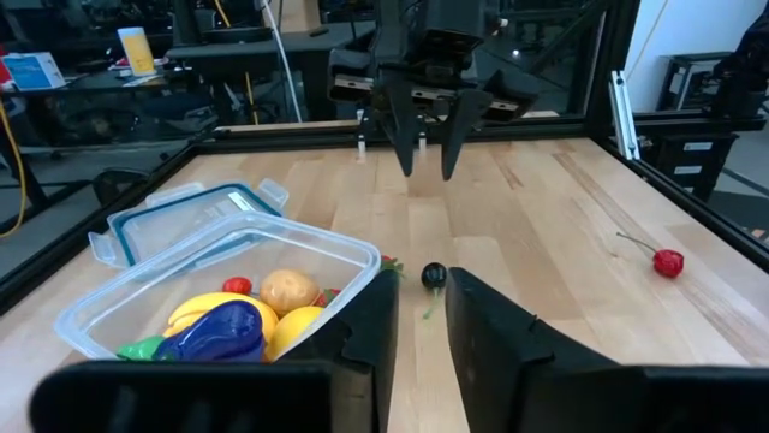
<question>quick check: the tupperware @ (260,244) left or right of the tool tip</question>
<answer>Left.</answer>
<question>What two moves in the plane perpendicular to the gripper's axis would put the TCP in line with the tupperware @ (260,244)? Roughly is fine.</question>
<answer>Left 0.15m, down 0.11m.</answer>
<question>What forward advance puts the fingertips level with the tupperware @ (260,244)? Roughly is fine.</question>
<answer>0.29m.</answer>
